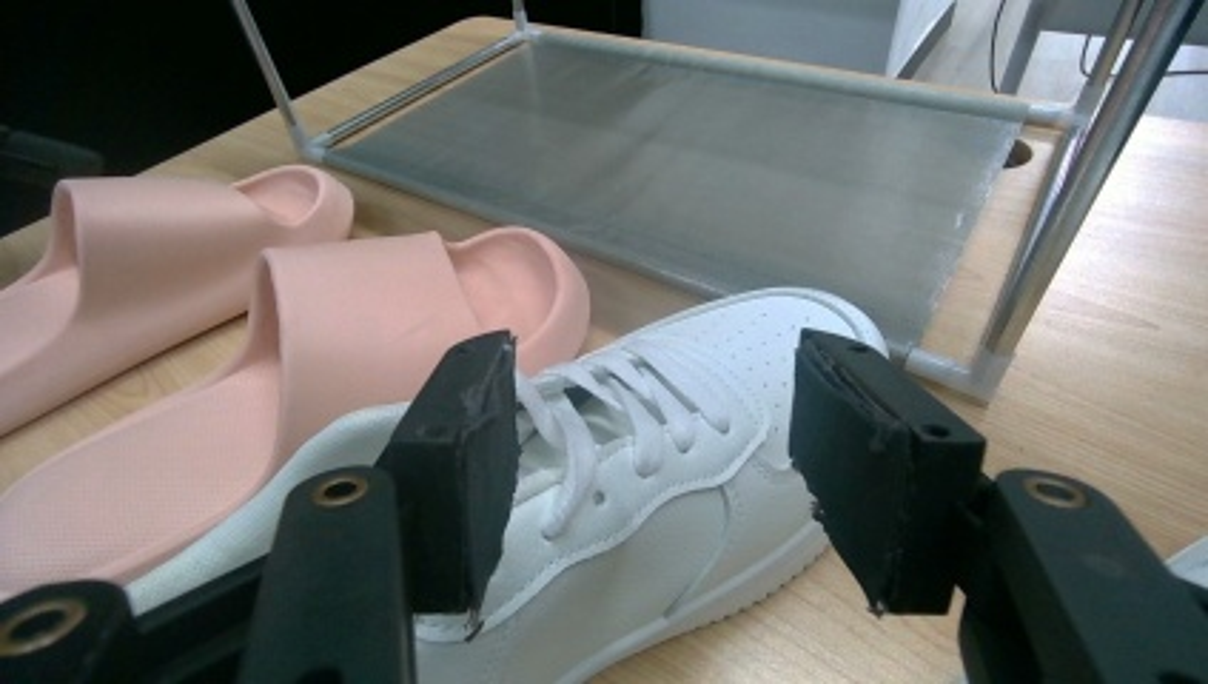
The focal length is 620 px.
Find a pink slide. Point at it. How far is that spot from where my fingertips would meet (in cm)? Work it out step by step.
Where the fingertips would meet: pixel (651, 388), depth ≈ 11.2 cm
Pink slide: pixel (141, 277), depth ≈ 31.0 cm
Forward = object depth - fingertip depth = 31.0 - 11.2 = 19.8 cm
Right of the fingertips ≈ -24.2 cm
Down from the fingertips ≈ -4.1 cm
Straight-line distance = √(forward² + right² + down²) = √(19.8² + (-24.2)² + (-4.1)²) = 31.5 cm
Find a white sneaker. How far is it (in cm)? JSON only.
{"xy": [665, 531], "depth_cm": 15.8}
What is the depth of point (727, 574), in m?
0.181
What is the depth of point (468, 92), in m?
0.524
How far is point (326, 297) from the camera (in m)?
0.229
